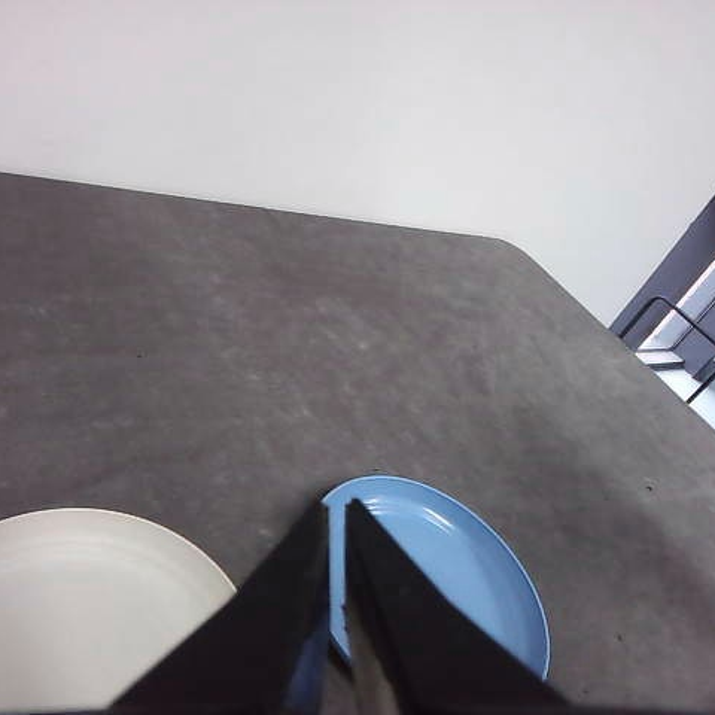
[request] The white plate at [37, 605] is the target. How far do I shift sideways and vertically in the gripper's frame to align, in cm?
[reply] Left by 17.5 cm, then down by 20.1 cm
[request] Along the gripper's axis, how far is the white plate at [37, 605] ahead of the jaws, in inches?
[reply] 8.4 in
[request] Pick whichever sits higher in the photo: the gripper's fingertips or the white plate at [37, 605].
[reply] The gripper's fingertips
